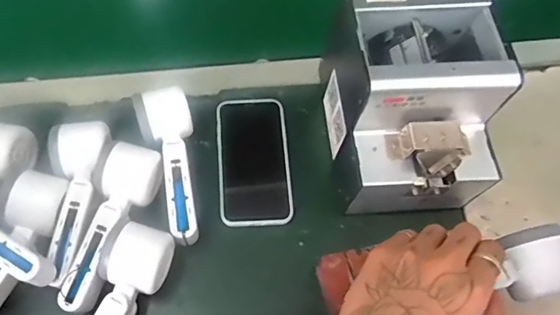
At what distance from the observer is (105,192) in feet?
1.360

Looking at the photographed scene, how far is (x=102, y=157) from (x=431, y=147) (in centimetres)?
30.1

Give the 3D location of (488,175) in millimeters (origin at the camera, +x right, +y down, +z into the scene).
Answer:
(185, 16, 432)

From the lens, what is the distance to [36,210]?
0.395 m

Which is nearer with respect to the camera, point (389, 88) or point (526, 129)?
point (389, 88)

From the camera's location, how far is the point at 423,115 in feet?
1.366

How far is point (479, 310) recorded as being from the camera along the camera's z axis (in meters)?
0.319

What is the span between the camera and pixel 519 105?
53.2 centimetres

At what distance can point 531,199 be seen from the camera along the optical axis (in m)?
0.494

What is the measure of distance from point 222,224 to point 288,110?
5.96 inches

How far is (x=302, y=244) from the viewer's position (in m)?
0.451

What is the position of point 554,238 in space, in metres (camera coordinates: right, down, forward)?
(0.218, 0.065, 0.390)

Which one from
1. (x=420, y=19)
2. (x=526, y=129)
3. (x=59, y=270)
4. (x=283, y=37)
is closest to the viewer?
(x=59, y=270)

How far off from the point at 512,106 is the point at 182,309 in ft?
1.357

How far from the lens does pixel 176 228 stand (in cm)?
41.0

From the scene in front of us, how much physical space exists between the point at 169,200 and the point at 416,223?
247mm

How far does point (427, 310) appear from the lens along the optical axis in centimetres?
31.7

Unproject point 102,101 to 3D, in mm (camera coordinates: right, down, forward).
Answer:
(-203, -64, 496)

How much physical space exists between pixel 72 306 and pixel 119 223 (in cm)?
8.1

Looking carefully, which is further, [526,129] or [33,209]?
[526,129]

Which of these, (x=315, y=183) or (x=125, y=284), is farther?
(x=315, y=183)

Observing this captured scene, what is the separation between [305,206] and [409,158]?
0.369 ft

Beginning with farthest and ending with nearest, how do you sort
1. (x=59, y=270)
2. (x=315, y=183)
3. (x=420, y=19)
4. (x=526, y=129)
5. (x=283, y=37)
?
1. (x=283, y=37)
2. (x=526, y=129)
3. (x=315, y=183)
4. (x=420, y=19)
5. (x=59, y=270)
